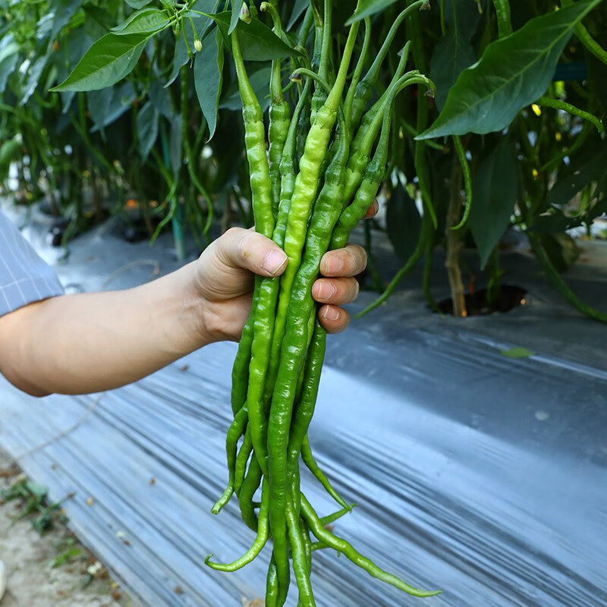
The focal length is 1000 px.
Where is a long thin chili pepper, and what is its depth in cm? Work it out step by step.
Position in the image: (286, 282)
Endpoints: (281, 601), (354, 27)
Size in the image = √((354 - 281)² + (601 - 27)²) = 579 px
Actual size ≈ 36.9 cm
Distance = focal length × actual size / size in the image = 1000 × 36.9 / 579 = 63.7 cm
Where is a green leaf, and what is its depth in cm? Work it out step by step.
Position in the image: (494, 198)
Endpoints: (482, 266), (504, 139)
Size in the image = √((504 - 482)² + (266 - 139)²) = 129 px
Actual size ≈ 13.0 cm
Distance = focal length × actual size / size in the image = 1000 × 13.0 / 129 = 100.8 cm
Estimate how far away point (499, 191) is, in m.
1.005
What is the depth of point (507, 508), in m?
0.877
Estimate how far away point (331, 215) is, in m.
0.636
